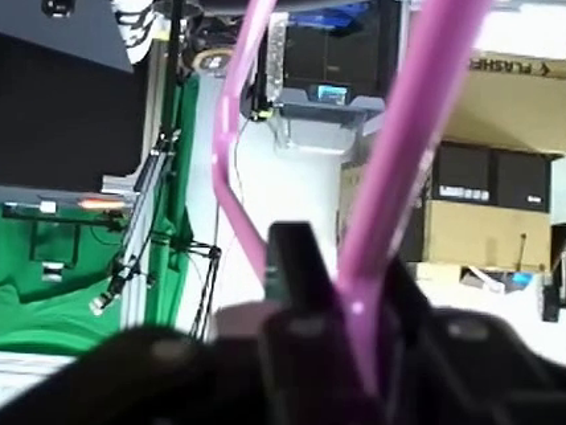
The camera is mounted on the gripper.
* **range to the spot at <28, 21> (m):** 1.84
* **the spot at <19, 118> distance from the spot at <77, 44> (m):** 0.69
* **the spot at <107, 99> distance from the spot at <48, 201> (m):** 0.43
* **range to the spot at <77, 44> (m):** 1.96
